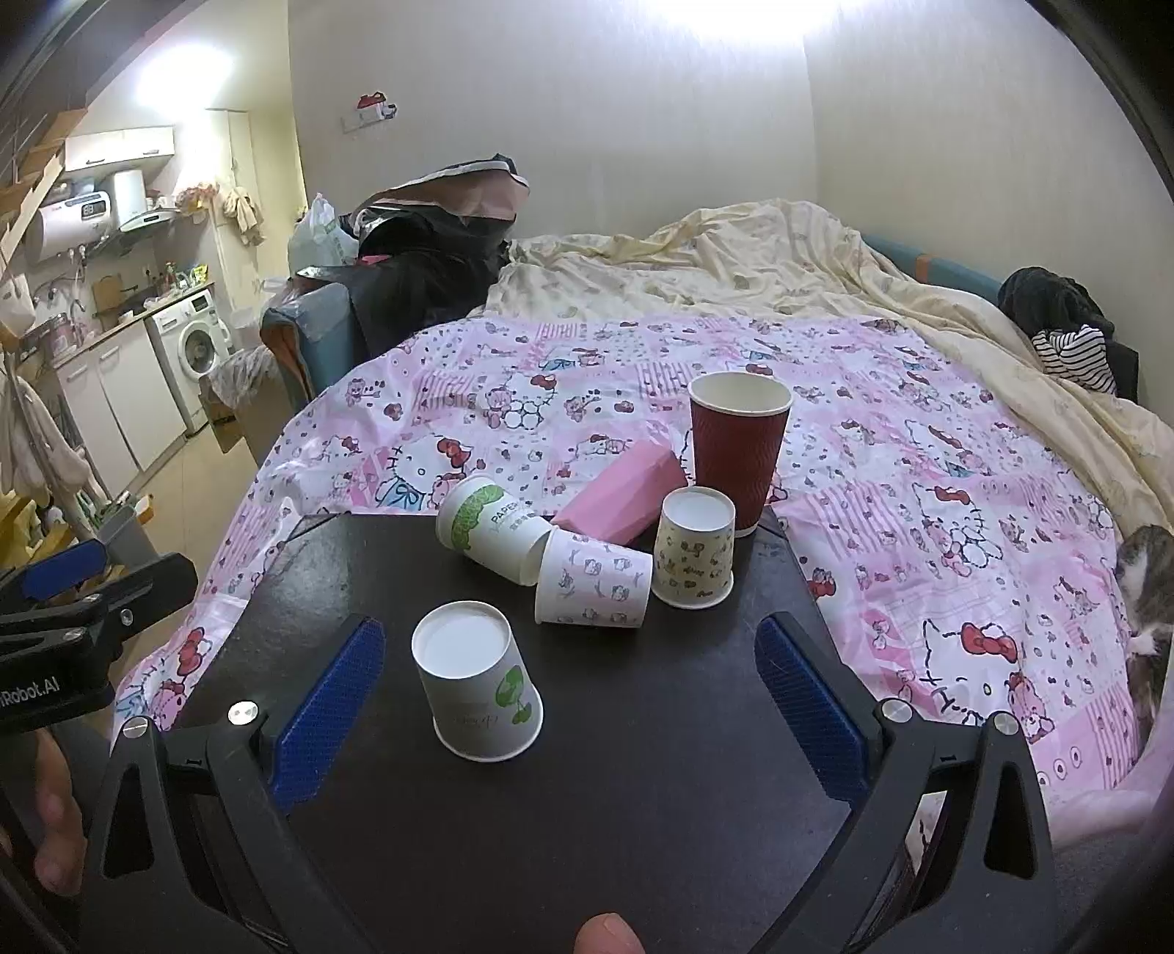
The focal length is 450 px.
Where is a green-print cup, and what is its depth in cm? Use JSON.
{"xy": [491, 529], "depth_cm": 33.3}
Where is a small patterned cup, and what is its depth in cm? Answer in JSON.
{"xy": [694, 549], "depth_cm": 29.8}
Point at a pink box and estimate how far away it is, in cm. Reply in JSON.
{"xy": [624, 495], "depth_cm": 35.7}
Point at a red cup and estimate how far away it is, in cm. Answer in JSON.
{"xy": [737, 448], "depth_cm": 32.4}
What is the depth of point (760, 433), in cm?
31.2
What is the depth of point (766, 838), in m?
0.173
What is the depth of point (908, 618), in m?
0.266
